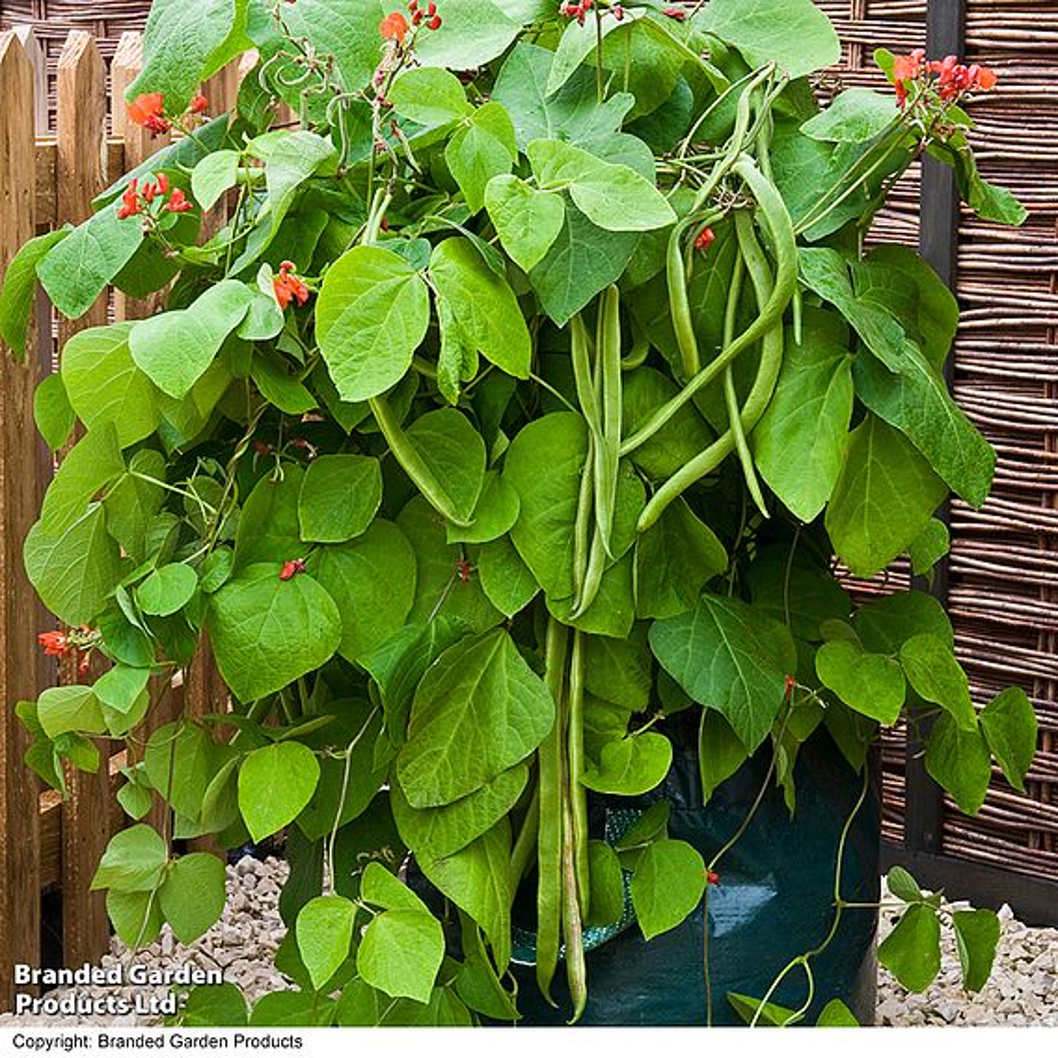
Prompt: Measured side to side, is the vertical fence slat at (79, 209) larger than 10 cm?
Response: No.

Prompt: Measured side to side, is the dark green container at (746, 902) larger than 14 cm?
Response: Yes.

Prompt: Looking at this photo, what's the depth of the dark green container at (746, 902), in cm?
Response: 174.0 cm.

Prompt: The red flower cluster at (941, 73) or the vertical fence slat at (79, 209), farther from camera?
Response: The vertical fence slat.

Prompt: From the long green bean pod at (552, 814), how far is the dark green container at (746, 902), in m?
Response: 0.194 m.

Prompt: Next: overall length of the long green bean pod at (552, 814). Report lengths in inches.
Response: 9.5 in.

